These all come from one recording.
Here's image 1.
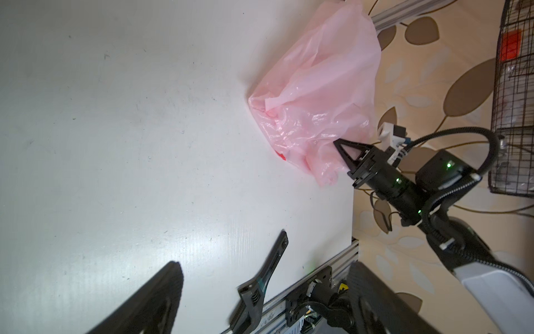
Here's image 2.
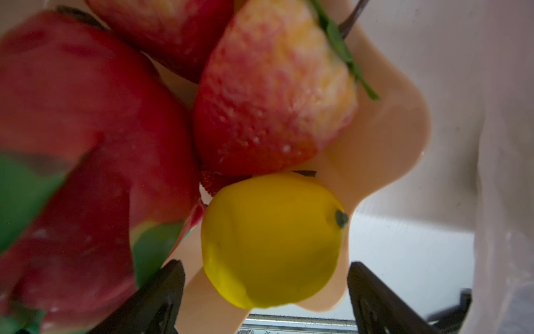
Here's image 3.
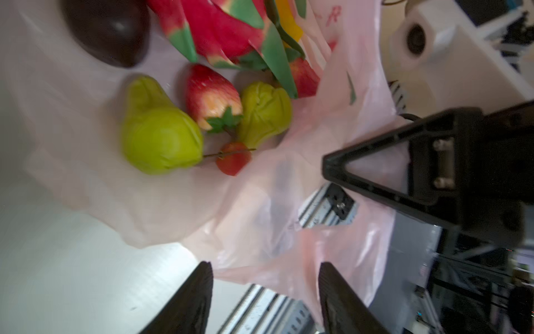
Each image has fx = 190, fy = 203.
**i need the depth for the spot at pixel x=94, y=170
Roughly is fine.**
The spot at pixel x=94, y=170 sits about 164 mm away.

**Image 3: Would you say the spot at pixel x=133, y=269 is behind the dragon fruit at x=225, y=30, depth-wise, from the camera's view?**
yes

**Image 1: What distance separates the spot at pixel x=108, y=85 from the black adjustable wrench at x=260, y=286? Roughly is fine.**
Approximately 377 mm.

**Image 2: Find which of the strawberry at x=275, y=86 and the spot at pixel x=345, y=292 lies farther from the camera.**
Looks like the spot at pixel x=345, y=292.

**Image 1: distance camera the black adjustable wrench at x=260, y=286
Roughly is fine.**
Depth: 361 mm.

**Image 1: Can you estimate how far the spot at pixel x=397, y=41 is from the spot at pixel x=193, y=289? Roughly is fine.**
About 840 mm apart.

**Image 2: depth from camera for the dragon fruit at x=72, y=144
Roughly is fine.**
Close to 52 mm.

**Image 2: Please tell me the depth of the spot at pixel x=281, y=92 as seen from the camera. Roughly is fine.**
I'd estimate 62 mm.

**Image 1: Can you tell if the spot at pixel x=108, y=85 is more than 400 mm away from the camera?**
no

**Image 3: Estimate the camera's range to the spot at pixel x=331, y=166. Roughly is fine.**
I'd say 139 mm.

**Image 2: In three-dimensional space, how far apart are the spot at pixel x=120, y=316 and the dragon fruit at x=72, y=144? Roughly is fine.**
About 53 mm apart.

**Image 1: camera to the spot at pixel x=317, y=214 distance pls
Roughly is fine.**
Somewhere near 505 mm.

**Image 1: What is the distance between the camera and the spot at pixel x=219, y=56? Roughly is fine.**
Roughly 295 mm from the viewpoint.

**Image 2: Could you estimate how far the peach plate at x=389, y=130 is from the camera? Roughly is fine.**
Maybe 76 mm.

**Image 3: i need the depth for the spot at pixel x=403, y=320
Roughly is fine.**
It's roughly 529 mm from the lens.

